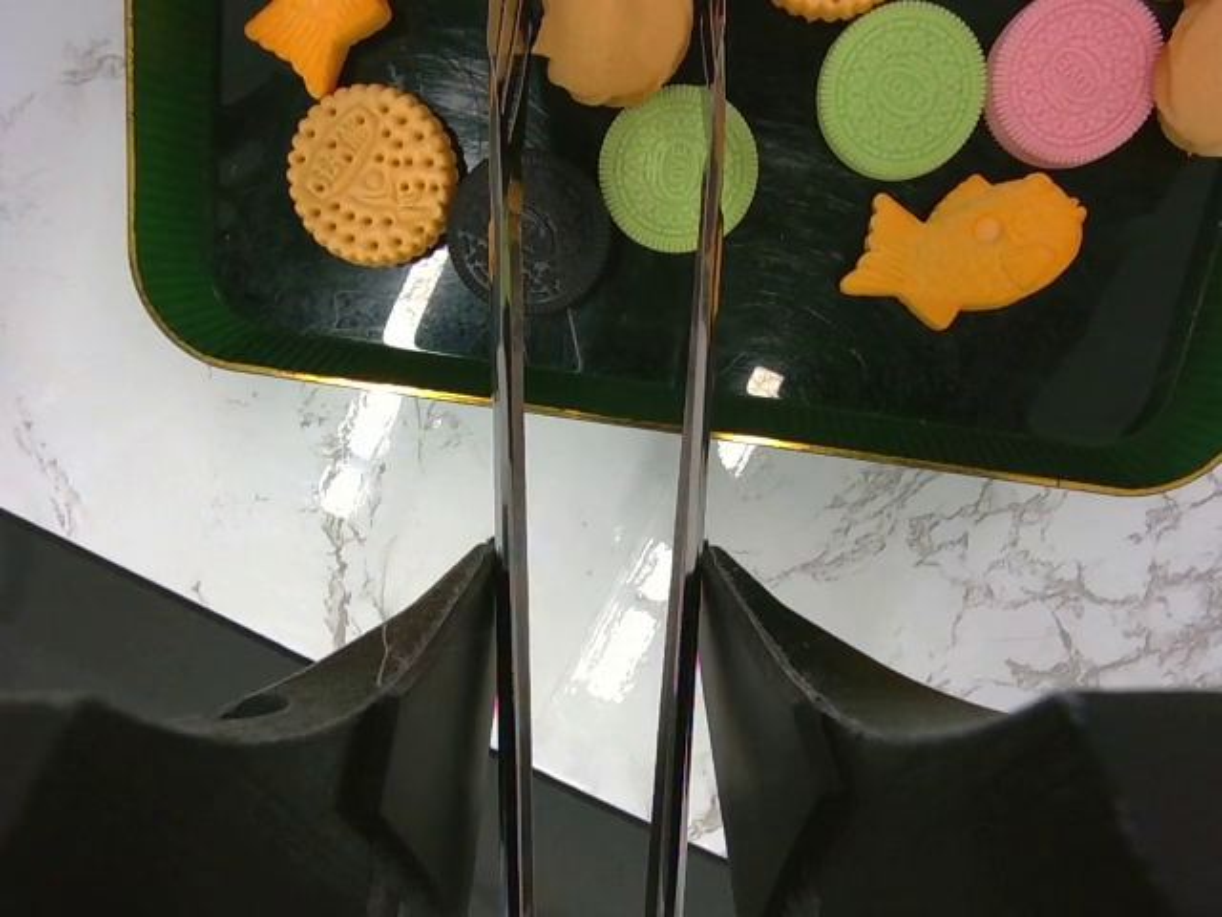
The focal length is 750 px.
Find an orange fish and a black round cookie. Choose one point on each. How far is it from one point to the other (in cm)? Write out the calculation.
Orange fish: pixel (995, 243), depth ≈ 19.7 cm
Black round cookie: pixel (566, 224), depth ≈ 20.5 cm
Gap in the image plane ≈ 11.5 cm
Depth gap = 20.5 - 19.7 = 0.8 cm
Total distance = √(gap in the image plane² + depth gap²) = √(11.5² + 0.8²) = 11.5 cm
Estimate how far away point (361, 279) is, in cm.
22.5
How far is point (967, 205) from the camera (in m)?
0.20
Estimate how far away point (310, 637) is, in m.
0.26
